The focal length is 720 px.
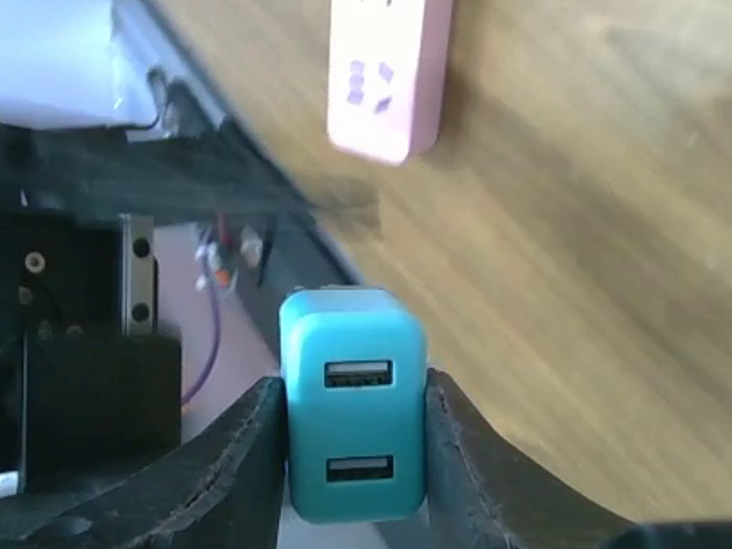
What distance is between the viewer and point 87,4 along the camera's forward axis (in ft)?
2.345

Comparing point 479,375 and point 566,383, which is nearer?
point 566,383

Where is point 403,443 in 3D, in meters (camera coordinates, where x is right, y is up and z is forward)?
(0.007, -0.031, 0.130)

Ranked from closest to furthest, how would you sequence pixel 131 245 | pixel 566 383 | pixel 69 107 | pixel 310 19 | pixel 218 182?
pixel 218 182, pixel 131 245, pixel 566 383, pixel 310 19, pixel 69 107

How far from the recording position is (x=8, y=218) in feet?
0.618

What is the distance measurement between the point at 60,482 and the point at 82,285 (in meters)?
0.057

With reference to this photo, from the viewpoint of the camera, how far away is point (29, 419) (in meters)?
0.186

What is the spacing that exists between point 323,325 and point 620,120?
0.150 m

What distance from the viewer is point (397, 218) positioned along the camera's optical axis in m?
0.360

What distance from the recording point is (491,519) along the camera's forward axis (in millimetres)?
74

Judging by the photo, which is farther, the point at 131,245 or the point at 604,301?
the point at 604,301

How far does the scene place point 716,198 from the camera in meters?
0.208

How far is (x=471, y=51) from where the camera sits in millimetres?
288

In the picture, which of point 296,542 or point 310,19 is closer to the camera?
point 310,19

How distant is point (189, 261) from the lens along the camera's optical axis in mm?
674

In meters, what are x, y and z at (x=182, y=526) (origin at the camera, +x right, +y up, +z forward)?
(-0.020, -0.027, 0.076)

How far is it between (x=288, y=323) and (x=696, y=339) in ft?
0.492

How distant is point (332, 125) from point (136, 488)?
24.7 cm

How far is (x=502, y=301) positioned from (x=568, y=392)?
0.155ft

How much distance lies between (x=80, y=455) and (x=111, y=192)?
7.6 cm

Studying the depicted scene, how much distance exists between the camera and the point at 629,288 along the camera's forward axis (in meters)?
0.243

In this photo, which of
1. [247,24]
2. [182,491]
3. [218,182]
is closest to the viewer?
[182,491]

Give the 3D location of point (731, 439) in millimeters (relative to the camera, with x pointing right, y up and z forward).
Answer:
(115, -52, 220)
